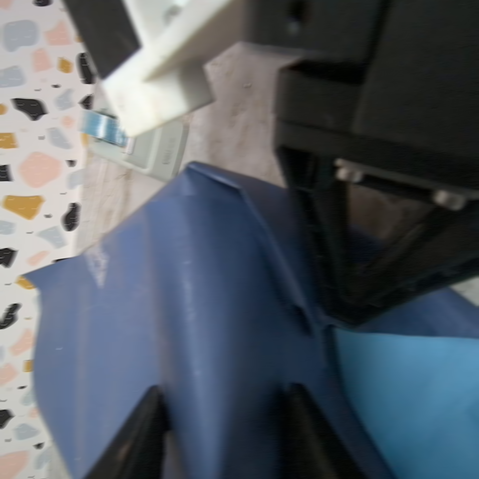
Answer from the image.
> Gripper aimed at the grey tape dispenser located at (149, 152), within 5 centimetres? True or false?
false
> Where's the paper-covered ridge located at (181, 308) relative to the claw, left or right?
left
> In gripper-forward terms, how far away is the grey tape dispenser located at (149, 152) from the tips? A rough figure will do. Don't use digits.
eighteen centimetres
